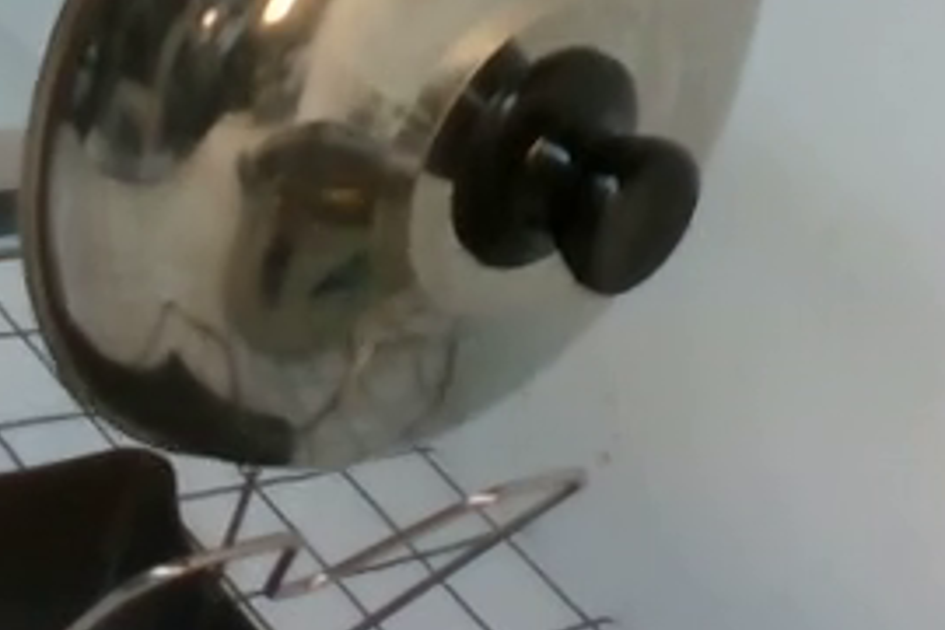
If the image were rotated 180 degrees, which side of the lid would the black knob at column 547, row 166 be on, right or left?
left
If you packed items into a bag while scanning the picture left to right, would the lid go in after the black knob?
no
